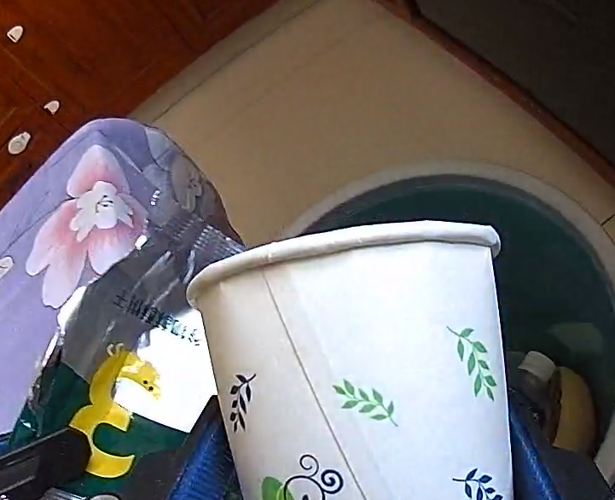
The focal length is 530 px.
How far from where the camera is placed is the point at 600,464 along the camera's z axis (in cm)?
17.3

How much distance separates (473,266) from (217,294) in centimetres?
4.6

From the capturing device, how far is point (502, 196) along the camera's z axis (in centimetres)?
27.2

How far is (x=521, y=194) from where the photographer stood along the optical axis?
260 millimetres

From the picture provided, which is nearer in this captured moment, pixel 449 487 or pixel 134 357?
pixel 449 487

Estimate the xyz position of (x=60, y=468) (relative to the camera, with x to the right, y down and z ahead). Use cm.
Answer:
(-8.4, 7.1, 15.0)

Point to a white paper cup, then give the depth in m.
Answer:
(375, 434), 0.078 m

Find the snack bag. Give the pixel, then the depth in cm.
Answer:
(119,357), 17.6 cm

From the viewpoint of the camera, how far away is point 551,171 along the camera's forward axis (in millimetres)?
737

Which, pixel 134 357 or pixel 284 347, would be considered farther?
pixel 134 357

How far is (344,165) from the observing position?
97.6cm

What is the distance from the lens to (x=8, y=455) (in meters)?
0.138

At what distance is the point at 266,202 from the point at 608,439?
0.899 meters

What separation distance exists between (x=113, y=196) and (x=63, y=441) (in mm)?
260

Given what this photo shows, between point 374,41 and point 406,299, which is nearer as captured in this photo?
point 406,299

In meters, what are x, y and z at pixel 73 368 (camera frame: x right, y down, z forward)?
(-0.081, 0.039, 0.164)

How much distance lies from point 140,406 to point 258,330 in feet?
0.350

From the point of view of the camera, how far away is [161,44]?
129.2 cm

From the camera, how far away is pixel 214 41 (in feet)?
4.397
